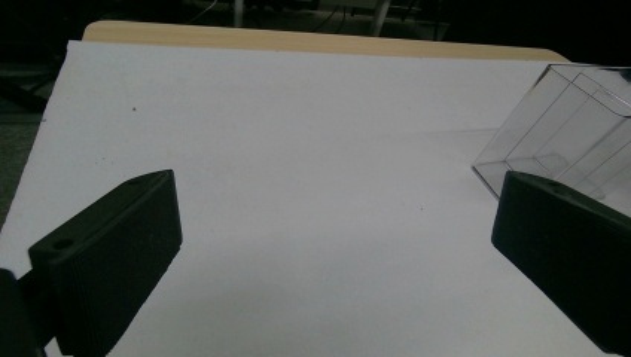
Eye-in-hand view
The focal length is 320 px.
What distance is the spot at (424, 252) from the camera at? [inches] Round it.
It's 9 in away.
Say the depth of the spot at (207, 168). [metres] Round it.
The depth is 0.23 m.
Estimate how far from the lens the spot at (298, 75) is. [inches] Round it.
The spot at (298, 75) sits about 14 in away.
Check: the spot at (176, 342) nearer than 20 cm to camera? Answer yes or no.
yes
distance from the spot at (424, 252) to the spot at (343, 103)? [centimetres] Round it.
Roughly 17 cm in a straight line.
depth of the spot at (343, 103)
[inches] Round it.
It's about 13 in away.
